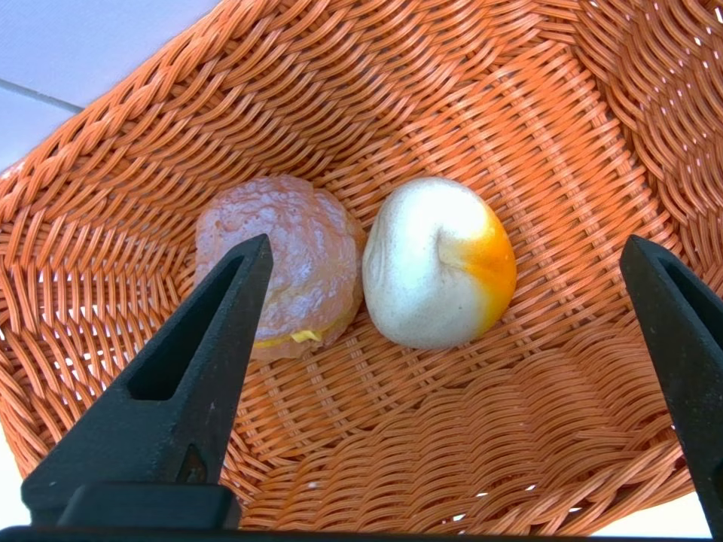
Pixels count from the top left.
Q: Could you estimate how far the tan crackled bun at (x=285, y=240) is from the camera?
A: About 179 millimetres
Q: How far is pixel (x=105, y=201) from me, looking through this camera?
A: About 216 millimetres
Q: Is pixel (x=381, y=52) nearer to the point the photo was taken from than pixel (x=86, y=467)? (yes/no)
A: No
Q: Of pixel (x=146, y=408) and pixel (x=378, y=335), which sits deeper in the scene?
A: Pixel (x=378, y=335)
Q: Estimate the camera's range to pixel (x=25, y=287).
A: About 215 millimetres
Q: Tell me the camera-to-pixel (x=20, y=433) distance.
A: About 194 millimetres
